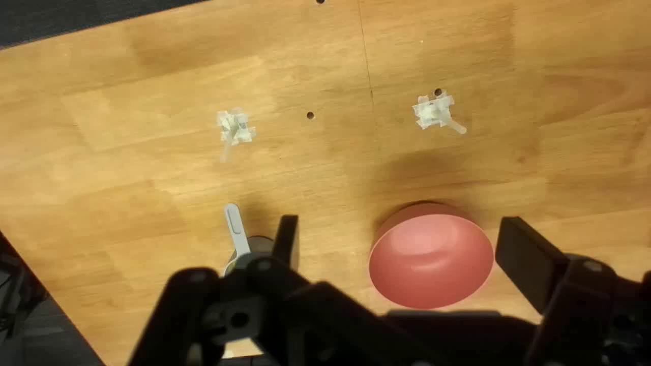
**Compare the depth of the point at (158, 294) and the point at (474, 246); which is closer to the camera?**
point at (474, 246)

**Camera distance of the point at (443, 21)? (in inches) Digits only.**
16.4

**Tell me the distance from the viewpoint to the point at (512, 166). (in inches) Digits only.**
19.8

**Quick one: depth of the point at (358, 102)? (in inches) Digits only.**
18.3

**What's the camera depth reading for the point at (409, 124)? (in inches) Digits only.**
18.8

**How much distance separates the camera from the point at (588, 113)? (in inches) Digits only.**
18.3

